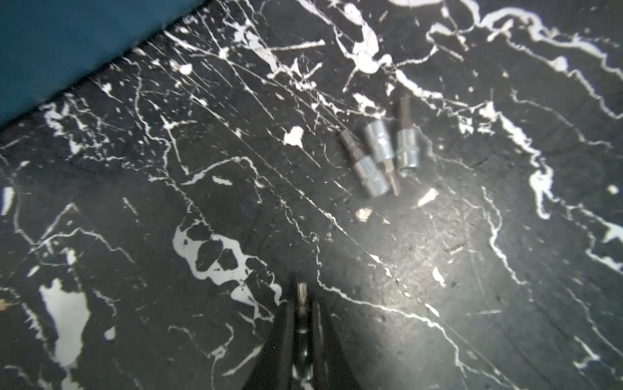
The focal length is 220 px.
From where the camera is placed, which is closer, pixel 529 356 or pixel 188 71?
pixel 529 356

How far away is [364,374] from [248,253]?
74mm

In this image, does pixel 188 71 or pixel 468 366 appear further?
pixel 188 71

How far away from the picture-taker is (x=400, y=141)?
101mm

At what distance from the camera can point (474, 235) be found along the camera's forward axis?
10.0 centimetres

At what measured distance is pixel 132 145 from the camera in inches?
4.73

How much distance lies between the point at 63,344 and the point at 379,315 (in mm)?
159

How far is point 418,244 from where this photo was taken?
10.2 centimetres

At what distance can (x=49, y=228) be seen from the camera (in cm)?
11.9

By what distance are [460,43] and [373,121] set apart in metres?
0.064

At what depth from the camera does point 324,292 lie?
10.3 centimetres

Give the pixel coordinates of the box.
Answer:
(67, 44)

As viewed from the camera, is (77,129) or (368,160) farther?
(77,129)

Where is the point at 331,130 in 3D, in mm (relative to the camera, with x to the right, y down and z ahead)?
(14, -28, 112)

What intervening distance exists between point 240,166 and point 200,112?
3.7 cm

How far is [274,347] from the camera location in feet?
0.229

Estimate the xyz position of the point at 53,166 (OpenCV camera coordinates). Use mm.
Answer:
(-143, -12, 123)

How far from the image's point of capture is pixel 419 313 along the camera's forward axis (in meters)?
0.098
